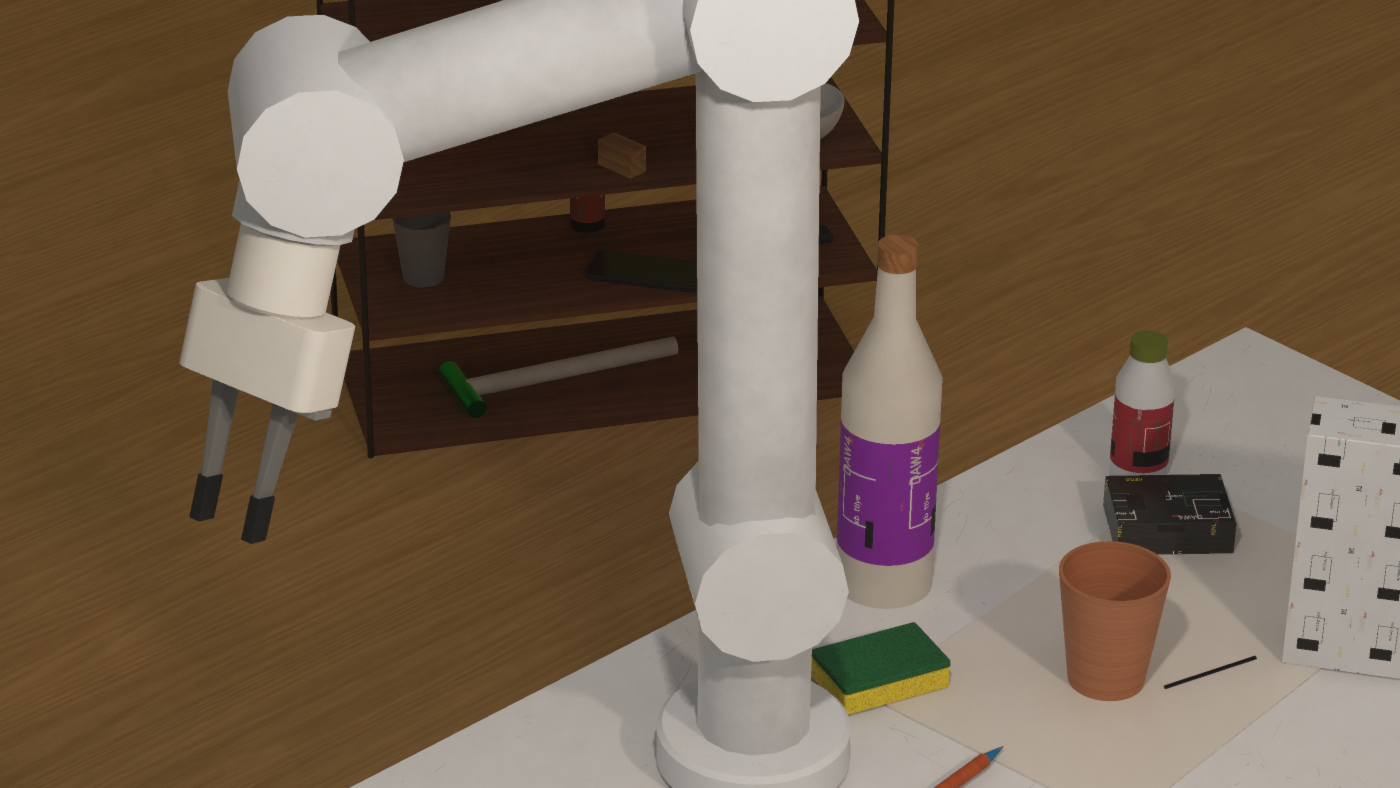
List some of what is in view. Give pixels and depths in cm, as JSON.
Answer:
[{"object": "cup", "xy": [1111, 616], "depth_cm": 263.6}]

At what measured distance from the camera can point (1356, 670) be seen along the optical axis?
2720 mm

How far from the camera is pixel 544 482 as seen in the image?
4.589 m

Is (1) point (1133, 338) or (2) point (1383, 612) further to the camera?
(1) point (1133, 338)

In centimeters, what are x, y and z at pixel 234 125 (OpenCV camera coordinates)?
(-30.5, -17.6, 236.1)

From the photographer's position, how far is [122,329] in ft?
16.127

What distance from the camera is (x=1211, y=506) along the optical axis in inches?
112.83

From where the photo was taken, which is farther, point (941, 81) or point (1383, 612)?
point (941, 81)

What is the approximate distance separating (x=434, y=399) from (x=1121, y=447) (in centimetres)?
194.0

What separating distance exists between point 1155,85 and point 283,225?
3.419 m

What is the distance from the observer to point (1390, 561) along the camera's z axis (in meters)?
2.665

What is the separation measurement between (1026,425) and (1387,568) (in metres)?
2.056

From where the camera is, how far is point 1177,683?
270.4 centimetres

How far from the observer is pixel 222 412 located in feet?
7.983

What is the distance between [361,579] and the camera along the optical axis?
4395 mm

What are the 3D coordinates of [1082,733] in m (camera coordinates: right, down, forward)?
(0.282, 0.250, 2.652)

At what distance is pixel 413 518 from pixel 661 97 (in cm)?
67.3

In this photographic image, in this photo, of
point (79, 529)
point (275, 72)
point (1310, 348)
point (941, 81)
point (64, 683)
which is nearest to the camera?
point (275, 72)
